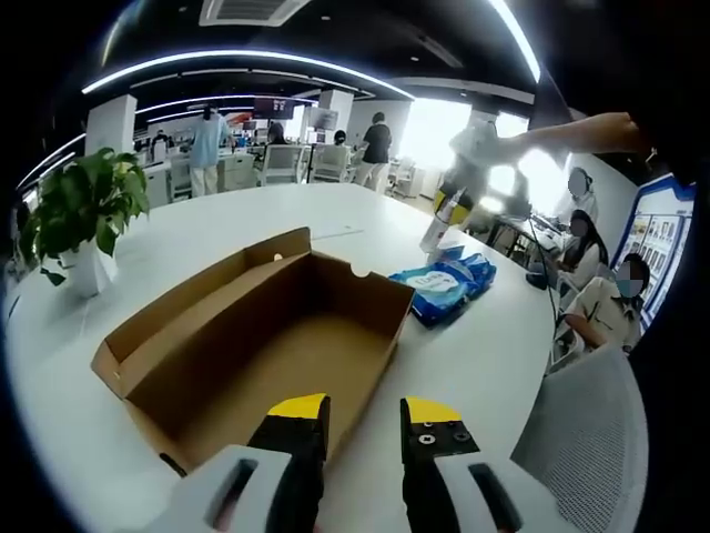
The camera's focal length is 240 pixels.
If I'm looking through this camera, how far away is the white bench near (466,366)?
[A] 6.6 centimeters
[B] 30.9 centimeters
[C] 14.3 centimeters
[B] 30.9 centimeters
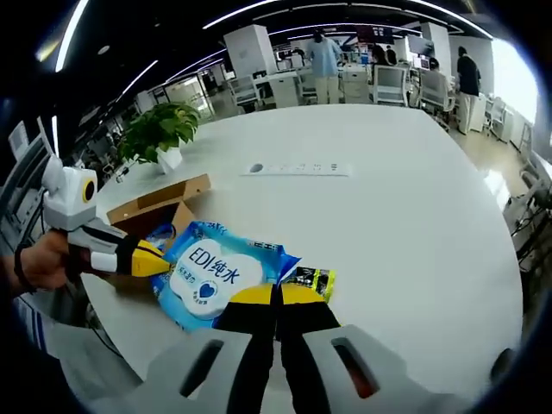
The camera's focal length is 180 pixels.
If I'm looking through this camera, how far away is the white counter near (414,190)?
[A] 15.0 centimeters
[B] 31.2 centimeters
[B] 31.2 centimeters
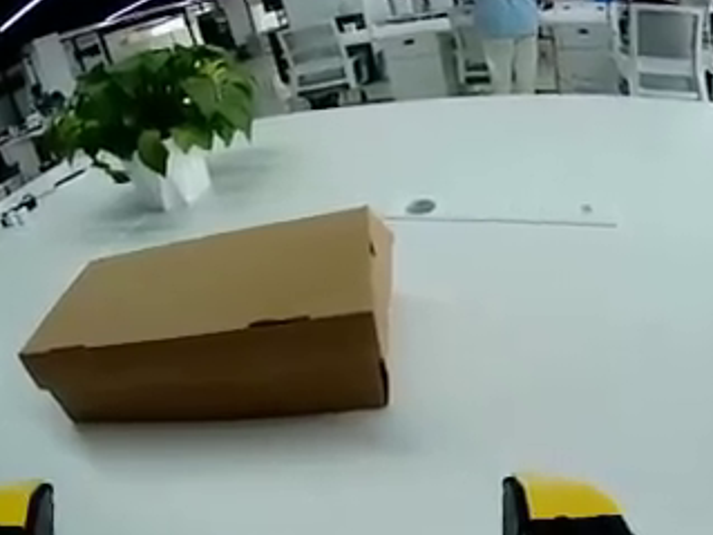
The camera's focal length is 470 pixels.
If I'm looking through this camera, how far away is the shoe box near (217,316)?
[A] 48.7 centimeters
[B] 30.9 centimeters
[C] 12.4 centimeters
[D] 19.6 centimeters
[B] 30.9 centimeters
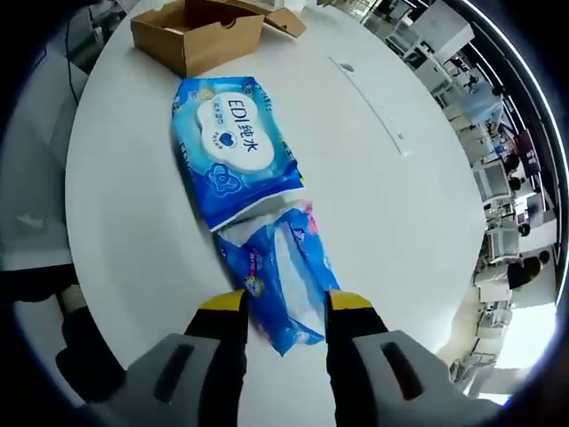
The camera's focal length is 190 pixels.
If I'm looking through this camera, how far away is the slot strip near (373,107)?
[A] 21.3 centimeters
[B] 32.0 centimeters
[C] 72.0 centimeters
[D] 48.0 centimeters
[B] 32.0 centimeters
